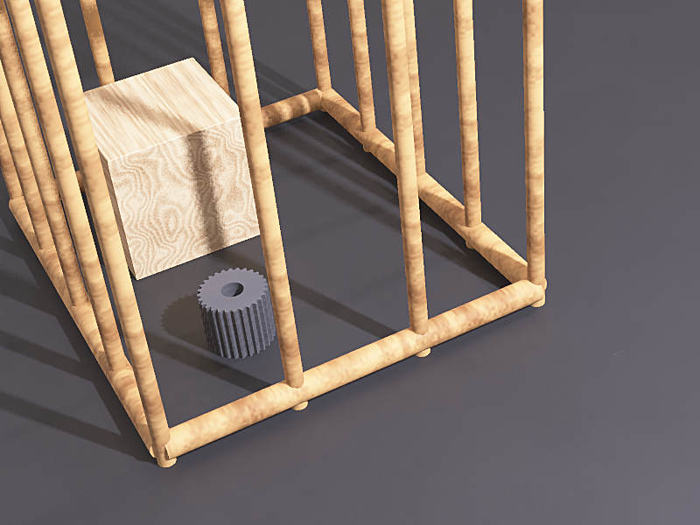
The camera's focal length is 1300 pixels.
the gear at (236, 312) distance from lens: 48.2 cm
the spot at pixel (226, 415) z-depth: 45.5 cm
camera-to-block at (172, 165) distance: 51.9 cm
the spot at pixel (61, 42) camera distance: 35.3 cm
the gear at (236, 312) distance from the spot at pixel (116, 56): 27.0 cm
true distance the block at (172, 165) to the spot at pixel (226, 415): 11.6 cm
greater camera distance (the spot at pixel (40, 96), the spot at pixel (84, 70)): The spot at pixel (84, 70)
